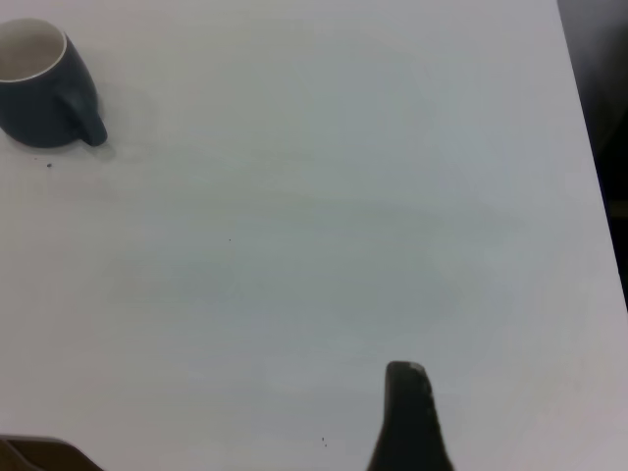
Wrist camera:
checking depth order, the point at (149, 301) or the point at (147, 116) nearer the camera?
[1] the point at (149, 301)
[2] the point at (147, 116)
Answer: [1] the point at (149, 301)
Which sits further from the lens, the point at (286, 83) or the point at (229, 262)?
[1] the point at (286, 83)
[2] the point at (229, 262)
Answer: [1] the point at (286, 83)
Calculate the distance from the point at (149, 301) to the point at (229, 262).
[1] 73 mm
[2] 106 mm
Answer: [1] 73 mm
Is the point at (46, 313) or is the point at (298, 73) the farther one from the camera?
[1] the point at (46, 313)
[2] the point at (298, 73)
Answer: [2] the point at (298, 73)
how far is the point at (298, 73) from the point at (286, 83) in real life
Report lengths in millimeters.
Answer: 20 mm
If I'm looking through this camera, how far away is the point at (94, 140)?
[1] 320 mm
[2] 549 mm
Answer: [2] 549 mm
